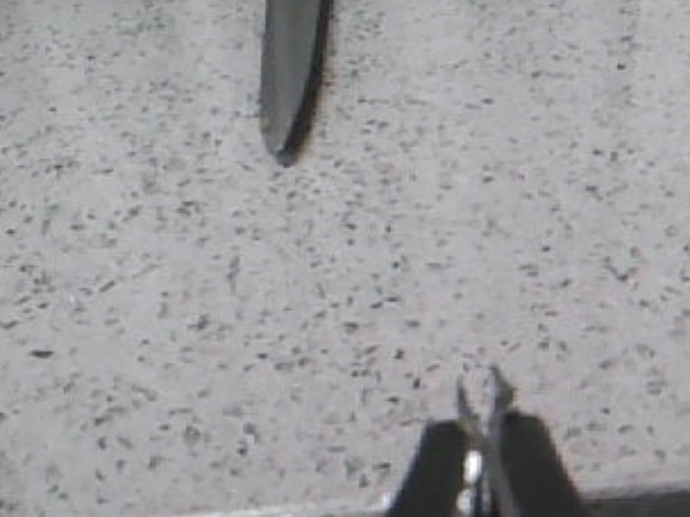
From the lens, the surface at (78, 479) is about 17.8 centimetres away.
Looking through the camera, the surface at (396, 293) is about 20.4 centimetres away.
The distance from the camera to the surface at (139, 318) comes out to 20.5 centimetres.
Comparing the surface at (679, 7) with the surface at (430, 239), the object at greater depth is the surface at (679, 7).
The surface at (280, 497) lies at roughly 17.1 centimetres from the camera.
The surface at (141, 46) has a depth from the camera of 28.4 centimetres.
The vector from the surface at (430, 239) to the surface at (78, 479) has a length of 7.7 centimetres.
